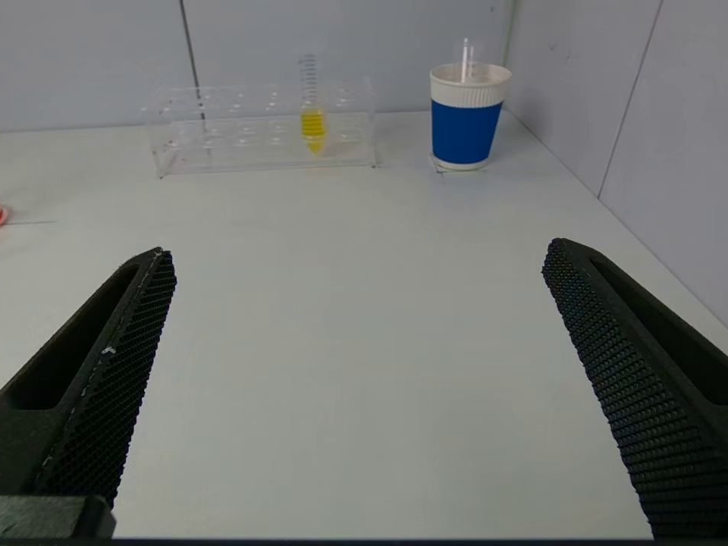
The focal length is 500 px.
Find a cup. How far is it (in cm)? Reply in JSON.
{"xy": [467, 84], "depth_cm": 45.1}
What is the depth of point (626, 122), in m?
0.409
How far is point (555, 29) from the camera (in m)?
0.514
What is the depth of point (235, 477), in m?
0.244
